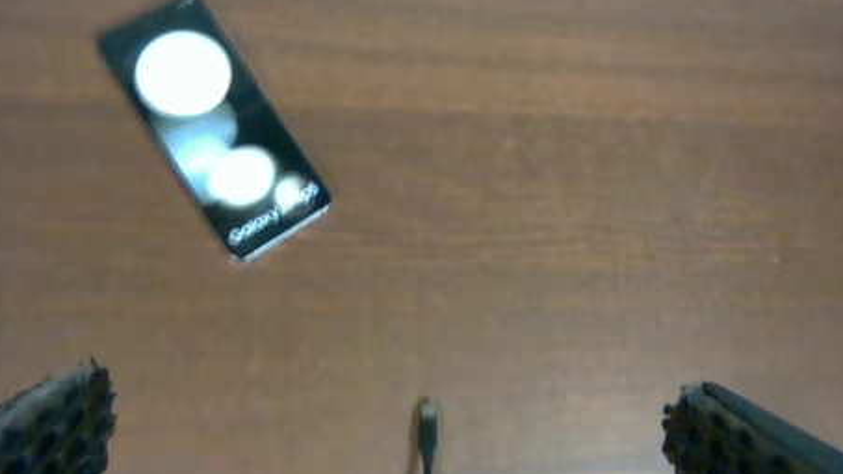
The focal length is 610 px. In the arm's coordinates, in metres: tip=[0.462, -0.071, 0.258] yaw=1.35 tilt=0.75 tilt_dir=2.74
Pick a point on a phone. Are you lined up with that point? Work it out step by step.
Phone: at (218, 127)
Going straight down, the gripper lands at: (323, 377)
Error right in the picture ≈ -0.070 m
Error up in the picture ≈ 0.145 m
Picture right, in the arm's axes = (cos(yaw), sin(yaw)) = (cos(1.35), sin(1.35)) = (0.219, 0.976)
Picture up, in the arm's axes = (-sin(yaw), cos(yaw)) = (-0.976, 0.219)
Move = error right × picture right + error up × picture up = -0.070 × (0.219, 0.976) + 0.145 × (-0.976, 0.219) = (-0.157, -0.037) m
Target = tip + move = (0.462, -0.071) + (-0.157, -0.037) = (0.305, -0.108) m
Length of the move = √((-0.157)² + (-0.037)²) = 0.161 m
Lined up (within 0.02 m)? 0.161 ≥ 0.02, so no
